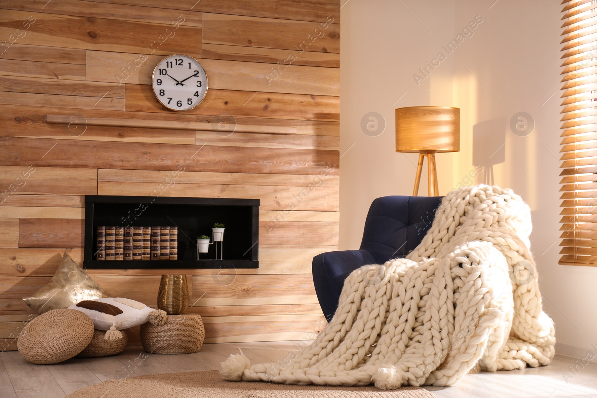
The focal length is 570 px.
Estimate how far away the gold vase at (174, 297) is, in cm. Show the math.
Edges: (172, 274), (172, 314)
Real span: about 22.7 cm
Apparent span = 314 - 274 = 40 px
Depth = focal length * real span / apparent span = 570 * 22.7 / 40 = 323.5 cm
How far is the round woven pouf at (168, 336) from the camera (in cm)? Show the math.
Edges: (139, 336), (205, 332)
Real span: about 35.5 cm
Apparent span = sqrt((205 - 139)^2 + (336 - 332)^2) = 66 px
Depth = focal length * real span / apparent span = 570 * 35.5 / 66 = 306.6 cm
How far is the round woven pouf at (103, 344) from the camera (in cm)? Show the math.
Edges: (74, 356), (127, 334)
Real span: about 29.0 cm
Apparent span = sqrt((127 - 74)^2 + (356 - 334)^2) = 57 px
Depth = focal length * real span / apparent span = 570 * 29.0 / 57 = 290.0 cm
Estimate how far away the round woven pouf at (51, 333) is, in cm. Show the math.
Edges: (20, 353), (90, 319)
Real span: about 37.3 cm
Apparent span = sqrt((90 - 20)^2 + (353 - 319)^2) = 78 px
Depth = focal length * real span / apparent span = 570 * 37.3 / 78 = 272.6 cm
